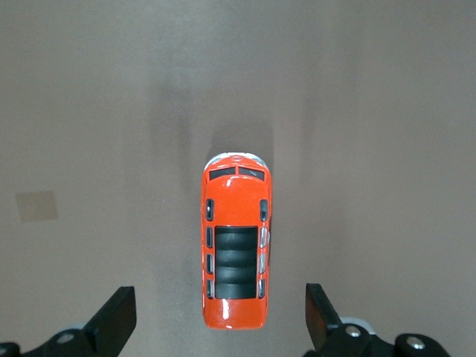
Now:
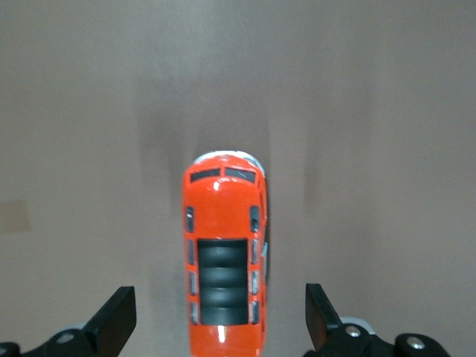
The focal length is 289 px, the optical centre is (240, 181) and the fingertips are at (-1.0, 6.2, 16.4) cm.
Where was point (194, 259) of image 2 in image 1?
[212, 243]
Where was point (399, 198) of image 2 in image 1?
[379, 194]
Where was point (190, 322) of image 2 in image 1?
[205, 296]
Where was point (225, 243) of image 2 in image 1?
[238, 230]
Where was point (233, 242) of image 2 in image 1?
[246, 229]
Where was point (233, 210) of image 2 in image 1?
[246, 203]
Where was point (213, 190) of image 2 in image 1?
[229, 185]
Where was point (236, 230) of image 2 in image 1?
[248, 220]
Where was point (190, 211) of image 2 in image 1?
[209, 203]
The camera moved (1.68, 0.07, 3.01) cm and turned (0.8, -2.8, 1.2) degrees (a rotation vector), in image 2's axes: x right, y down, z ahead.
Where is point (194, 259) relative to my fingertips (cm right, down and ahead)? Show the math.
Same point in image 1: (212, 243)
Lens distortion: small
Without the rotation = (212, 243) rotated by (-0.8, 2.8, -1.2) degrees = (227, 247)
Shift in x = 227 - 194 = 33 px
Pixels from centre = 227 - 240 = -13 px
Depth = (focal length * move right - pixels from centre * move ahead) / shift = (289 * 1.68 - (-13) * 3.01) / 33 = (485.52 - (-39.13)) / 33 = 524.65 / 33 = 15.9 cm
Right of the camera = (x - centre x) * depth / focal length = (194 - 240) * 15.9 / 289 = -2.5 cm
Down from the camera = (y - centre y) * depth / focal length = (259 - 181) * 15.9 / 289 = 4.3 cm
Offset = (right, down, depth) - fingertips = (-2.5, 4.3, 15.9) - (-1.0, 6.2, 16.4) = (-1.5, -1.9, -0.5) cm
Would closing now pinch that exact spot? no
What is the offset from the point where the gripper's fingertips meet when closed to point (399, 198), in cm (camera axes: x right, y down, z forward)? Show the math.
Same point in image 1: (379, 194)
Lens distortion: small
Without the rotation = (379, 194) rotated by (-0.8, 2.8, -1.2) degrees = (397, 195)
Shift in y = 195 - 198 = -3 px, too small to triangulate
Estimated depth ≈ 20.3 cm
Right of the camera = (x - centre x) * depth / focal length = (399 - 240) * 20.3 / 289 = 11.2 cm
Down from the camera = (y - centre y) * depth / focal length = (198 - 181) * 20.3 / 289 = 1.2 cm
Offset = (right, down, depth) - fingertips = (11.2, 1.2, 20.3) - (-1.0, 6.2, 16.4) = (12.2, -5.0, 3.9) cm
Would closing now pinch that exact spot? no
